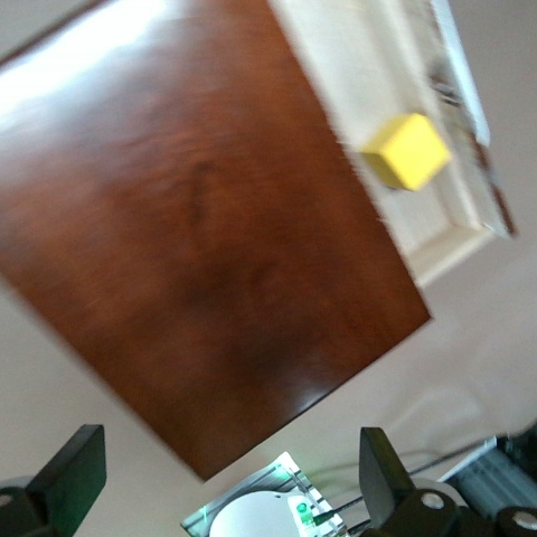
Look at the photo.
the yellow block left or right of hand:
Right
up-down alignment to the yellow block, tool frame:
15.1cm up
